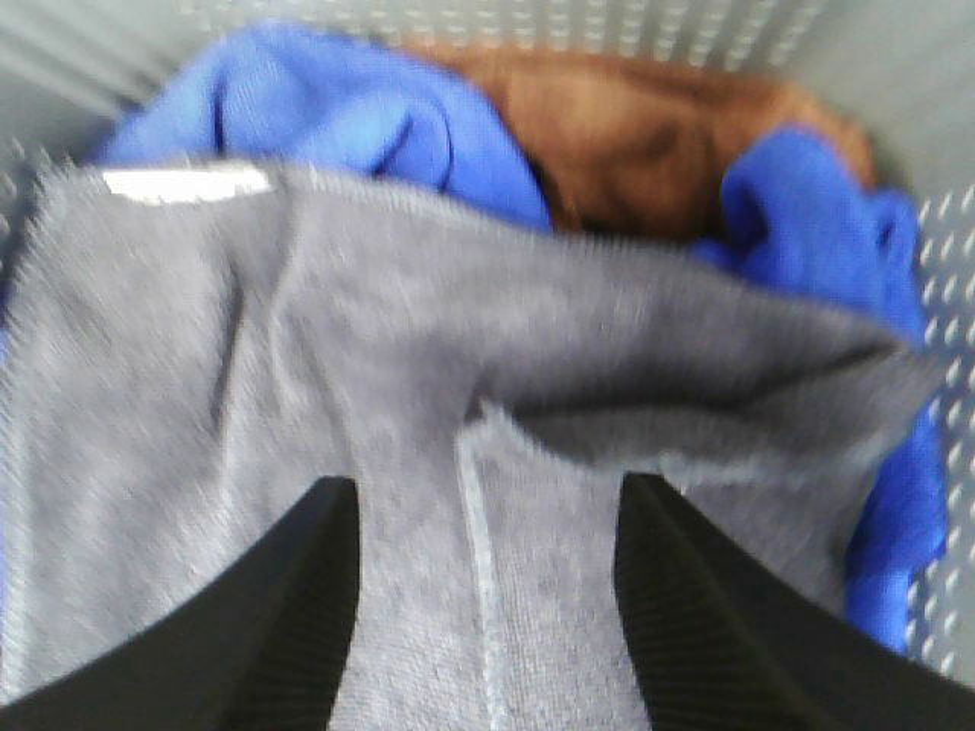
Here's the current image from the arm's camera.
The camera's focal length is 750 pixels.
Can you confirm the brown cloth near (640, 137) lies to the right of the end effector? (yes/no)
yes
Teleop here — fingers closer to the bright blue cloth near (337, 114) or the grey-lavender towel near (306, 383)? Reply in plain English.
The grey-lavender towel, it's closer.
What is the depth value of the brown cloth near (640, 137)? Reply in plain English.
Approximately 22.1 centimeters.
